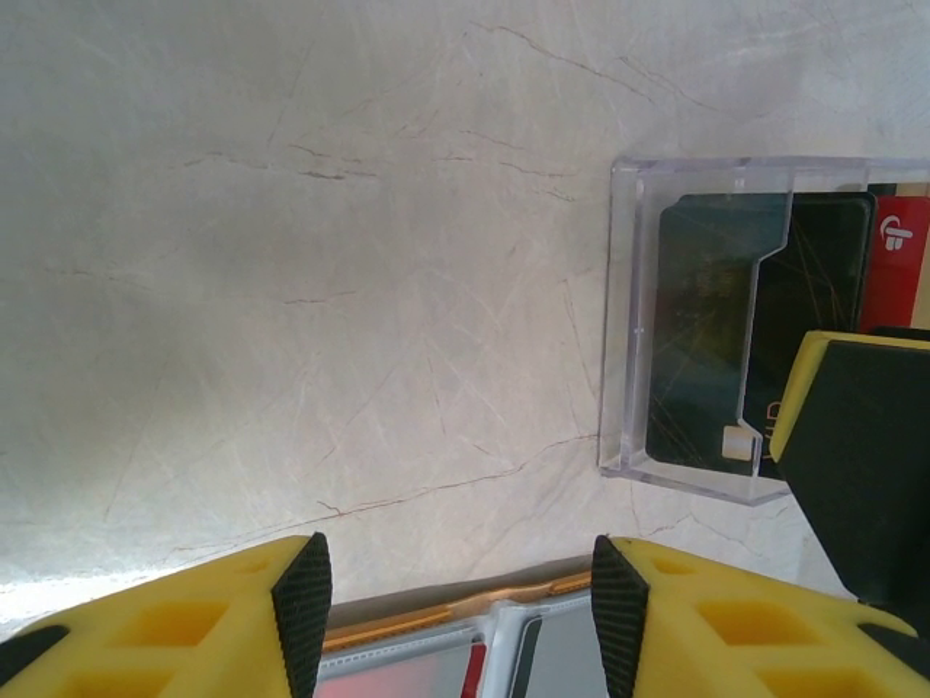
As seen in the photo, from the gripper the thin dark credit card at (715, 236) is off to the right.
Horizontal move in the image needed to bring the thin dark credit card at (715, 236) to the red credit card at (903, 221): right.
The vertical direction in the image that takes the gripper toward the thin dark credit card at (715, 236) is up.
